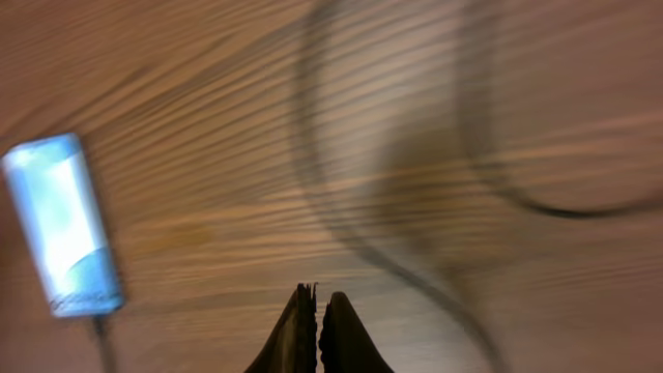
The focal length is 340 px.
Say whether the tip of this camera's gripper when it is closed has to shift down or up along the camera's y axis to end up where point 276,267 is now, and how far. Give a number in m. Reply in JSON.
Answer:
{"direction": "down", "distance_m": 0.030}

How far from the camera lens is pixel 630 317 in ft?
0.71

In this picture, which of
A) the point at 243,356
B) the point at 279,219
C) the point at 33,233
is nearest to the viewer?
the point at 279,219

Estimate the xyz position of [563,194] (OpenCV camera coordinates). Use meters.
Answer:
(0.148, 0.006, 0.210)

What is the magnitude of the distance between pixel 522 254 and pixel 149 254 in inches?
11.49

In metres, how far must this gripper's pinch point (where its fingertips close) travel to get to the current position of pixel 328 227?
0.15

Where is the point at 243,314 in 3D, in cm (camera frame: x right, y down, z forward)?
(-7.1, 10.8, 27.9)

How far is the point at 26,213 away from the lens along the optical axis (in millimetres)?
309

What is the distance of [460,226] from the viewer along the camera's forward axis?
0.748 feet

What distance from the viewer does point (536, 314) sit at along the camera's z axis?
22.7 cm

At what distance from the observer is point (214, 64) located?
0.805ft

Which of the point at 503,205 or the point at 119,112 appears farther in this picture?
the point at 119,112

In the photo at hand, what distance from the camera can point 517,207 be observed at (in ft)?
0.71

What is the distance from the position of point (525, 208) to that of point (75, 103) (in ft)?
1.17

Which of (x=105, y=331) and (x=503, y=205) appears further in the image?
(x=105, y=331)

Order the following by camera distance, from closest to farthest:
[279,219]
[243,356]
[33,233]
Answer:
[279,219] < [243,356] < [33,233]

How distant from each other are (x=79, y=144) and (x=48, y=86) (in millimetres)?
54

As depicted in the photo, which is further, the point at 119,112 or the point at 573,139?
the point at 119,112

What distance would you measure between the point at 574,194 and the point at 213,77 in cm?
25.7

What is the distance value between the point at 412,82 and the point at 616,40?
0.376 ft

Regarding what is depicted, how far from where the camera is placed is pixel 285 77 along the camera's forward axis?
23.6 centimetres

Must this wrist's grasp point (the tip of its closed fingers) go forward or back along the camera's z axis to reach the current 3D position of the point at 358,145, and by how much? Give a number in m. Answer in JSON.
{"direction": "forward", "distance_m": 0.138}

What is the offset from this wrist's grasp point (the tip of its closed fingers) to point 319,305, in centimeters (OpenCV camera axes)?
(-0.7, 5.9, 16.7)

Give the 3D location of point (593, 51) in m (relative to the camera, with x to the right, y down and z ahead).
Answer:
(0.154, -0.078, 0.194)

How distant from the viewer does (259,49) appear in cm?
23.6

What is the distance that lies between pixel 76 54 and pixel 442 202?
308 millimetres

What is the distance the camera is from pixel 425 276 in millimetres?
239
